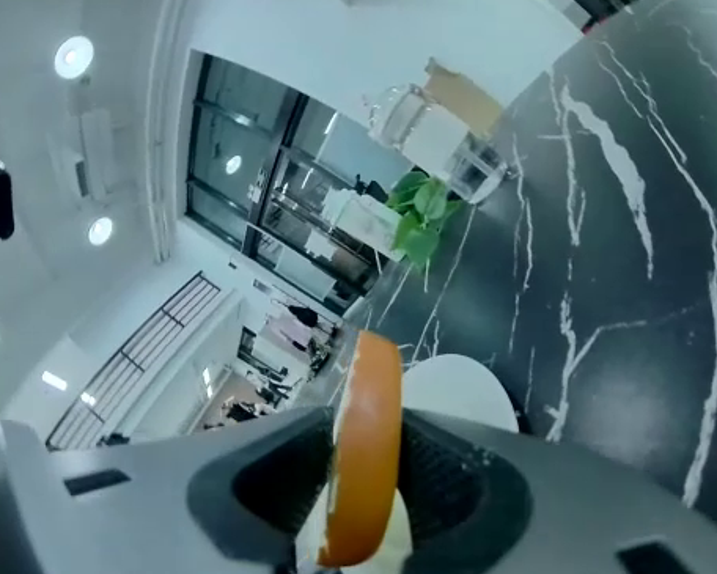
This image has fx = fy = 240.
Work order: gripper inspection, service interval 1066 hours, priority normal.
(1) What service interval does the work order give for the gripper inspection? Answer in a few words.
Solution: 1066 hours
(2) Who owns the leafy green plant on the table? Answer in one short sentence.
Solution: I can't tell from the photo who owns the plant.
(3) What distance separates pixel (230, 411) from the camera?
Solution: About 438.5 centimeters from the camera.
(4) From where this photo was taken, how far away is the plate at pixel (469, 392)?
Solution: 12.0 centimeters, roughly.
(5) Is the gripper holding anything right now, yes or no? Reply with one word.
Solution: Yes
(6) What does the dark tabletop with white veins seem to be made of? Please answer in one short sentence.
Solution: It seems to be made of marble or a marble-look stone.
